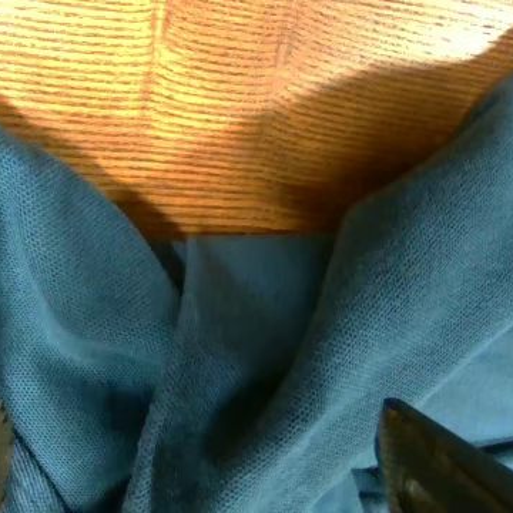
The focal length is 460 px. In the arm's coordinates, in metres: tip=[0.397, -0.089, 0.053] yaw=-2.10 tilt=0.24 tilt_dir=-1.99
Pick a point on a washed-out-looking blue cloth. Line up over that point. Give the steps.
Washed-out-looking blue cloth: pixel (191, 364)
Going straight down, the gripper lands at: (160, 321)
Gap right in the picture ≈ 0.008 m
Gap up in the picture ≈ -0.012 m
Picture right, in the arm's axes = (cos(yaw), sin(yaw)) = (cos(-2.10), sin(-2.10)) = (-0.505, -0.863)
Picture up, in the arm's axes = (-sin(yaw), cos(yaw)) = (0.863, -0.505)
Move = gap right × picture right + gap up × picture up = 0.008 × (-0.505, -0.863) + (-0.012) × (0.863, -0.505) = (-0.014, -0.001) m
New position = tip + move = (0.397, -0.089) + (-0.014, -0.001) = (0.383, -0.090) m
Length of the move = √((-0.014)² + (-0.001)²) = 0.014 m
Lined up before the move (within 0.02 m)? 0.014 < 0.02, so yes
